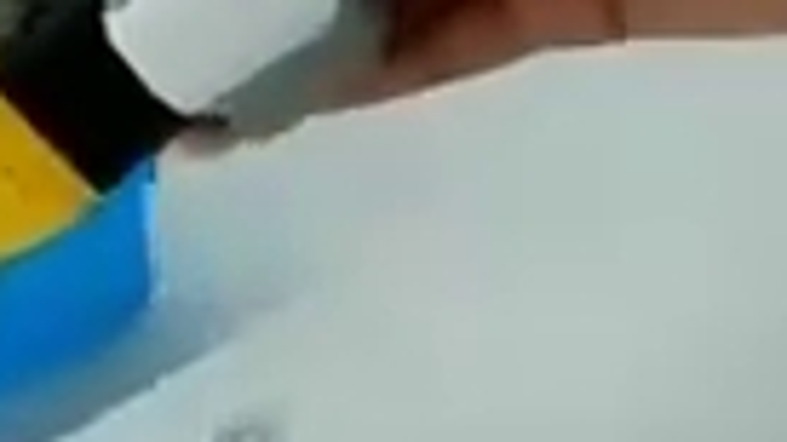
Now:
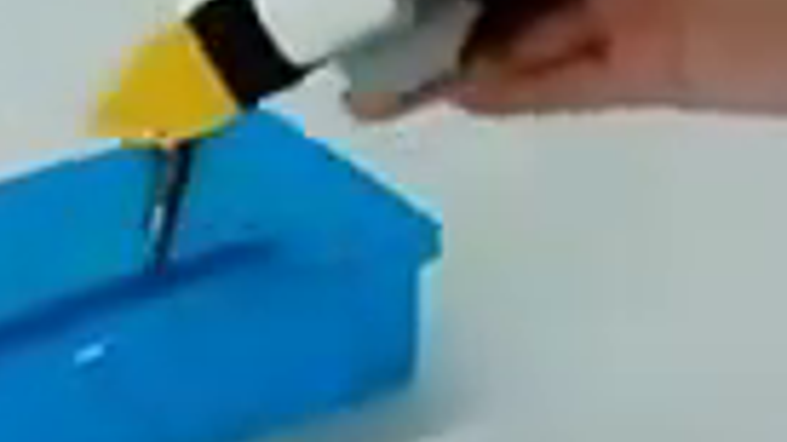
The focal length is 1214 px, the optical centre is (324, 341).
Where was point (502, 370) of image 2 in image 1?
[248, 283]
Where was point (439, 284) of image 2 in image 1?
[170, 212]
